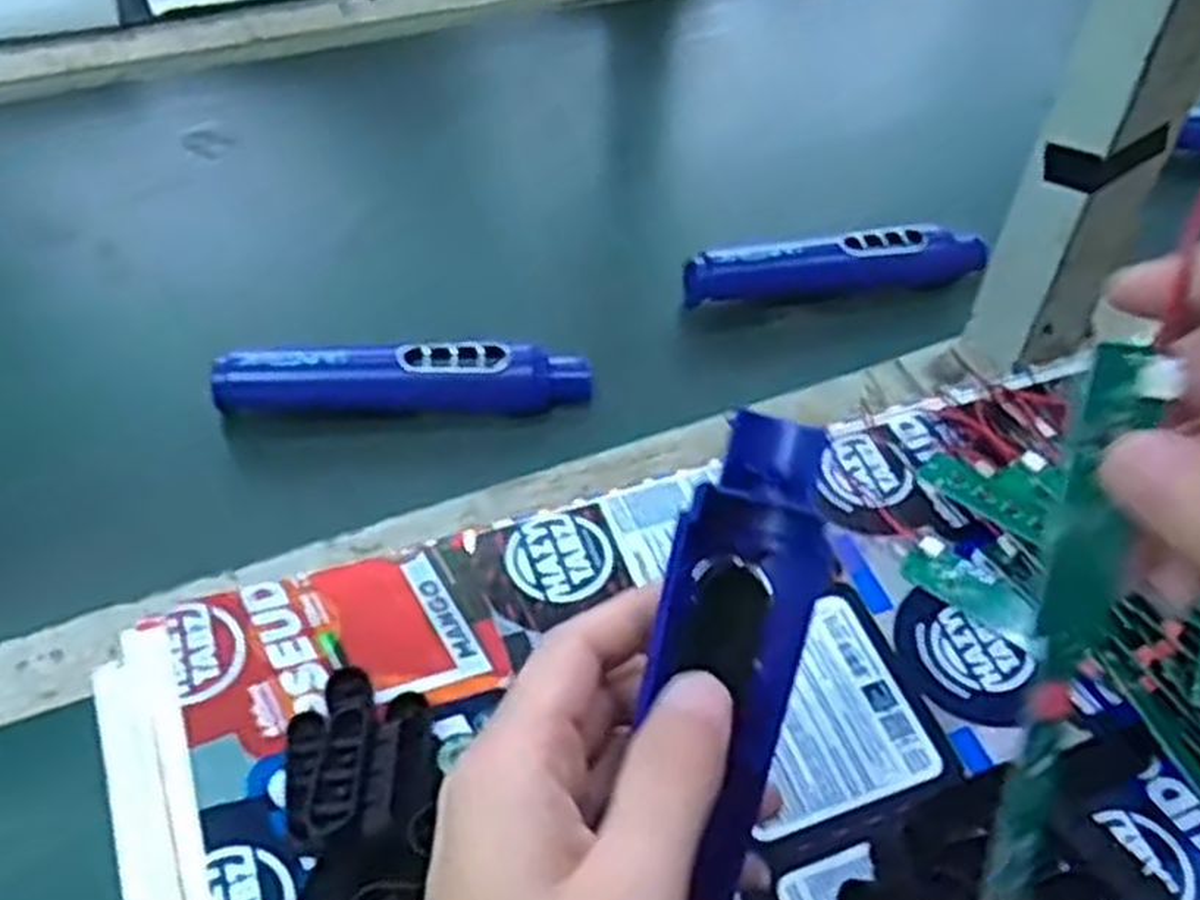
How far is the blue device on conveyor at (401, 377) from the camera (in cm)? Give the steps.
Edges: (209, 377), (593, 377)
Real size ≈ 18.2 cm
Size in the image = 593 − 209 = 384 px
Focal length ≈ 1120 px
Depth = focal length × real size ÷ size in the image = 1120 × 18.2 ÷ 384 = 53.1 cm
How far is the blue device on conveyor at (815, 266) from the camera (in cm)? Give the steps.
Edges: (683, 282), (988, 251)
Real size ≈ 16.8 cm
Size in the image = √((988 − 683)² + (282 − 251)²) = 307 px
Depth = focal length × real size ÷ size in the image = 1120 × 16.8 ÷ 307 = 61.3 cm
